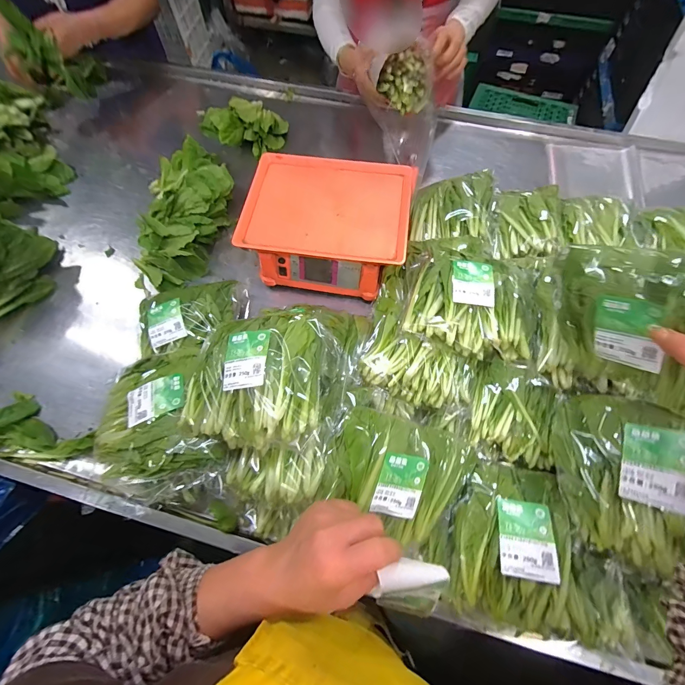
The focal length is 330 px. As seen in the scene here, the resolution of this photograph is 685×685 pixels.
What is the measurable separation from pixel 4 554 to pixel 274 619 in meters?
0.614

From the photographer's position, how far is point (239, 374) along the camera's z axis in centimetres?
40.7

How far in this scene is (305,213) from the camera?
587 millimetres

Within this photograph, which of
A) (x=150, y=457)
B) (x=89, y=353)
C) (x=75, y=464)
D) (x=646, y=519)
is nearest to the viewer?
(x=646, y=519)

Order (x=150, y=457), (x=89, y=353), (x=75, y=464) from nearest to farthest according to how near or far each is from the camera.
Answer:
1. (x=150, y=457)
2. (x=75, y=464)
3. (x=89, y=353)

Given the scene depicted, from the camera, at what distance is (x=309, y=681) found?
0.704 ft

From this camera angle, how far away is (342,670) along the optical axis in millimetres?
242

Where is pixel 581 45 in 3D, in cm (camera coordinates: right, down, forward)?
(87.2, -108.3, 119.7)

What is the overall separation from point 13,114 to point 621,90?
1715 mm

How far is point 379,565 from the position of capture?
0.253 meters

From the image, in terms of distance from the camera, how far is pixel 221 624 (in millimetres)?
280

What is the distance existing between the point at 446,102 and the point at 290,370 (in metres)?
1.021

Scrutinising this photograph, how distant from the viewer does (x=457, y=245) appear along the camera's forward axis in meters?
0.587

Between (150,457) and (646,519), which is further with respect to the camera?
(150,457)

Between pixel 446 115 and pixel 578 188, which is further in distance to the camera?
pixel 446 115

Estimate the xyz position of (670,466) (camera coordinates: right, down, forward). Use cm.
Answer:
(33.1, 12.5, 33.1)

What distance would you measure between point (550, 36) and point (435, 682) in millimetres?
2242

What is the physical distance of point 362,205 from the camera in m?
0.610

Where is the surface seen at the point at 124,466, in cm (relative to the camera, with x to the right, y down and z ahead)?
(-28.8, 16.4, 43.4)

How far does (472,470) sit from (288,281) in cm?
44.9

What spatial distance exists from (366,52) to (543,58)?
1030 mm

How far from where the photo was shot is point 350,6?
0.738m
